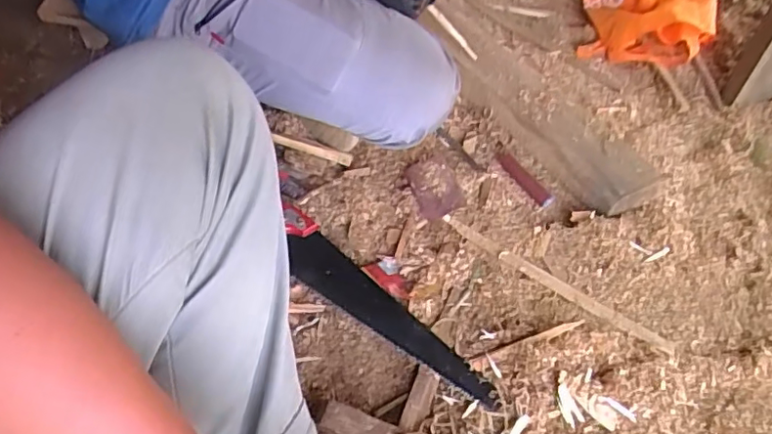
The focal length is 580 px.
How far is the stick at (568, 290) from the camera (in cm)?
79.2
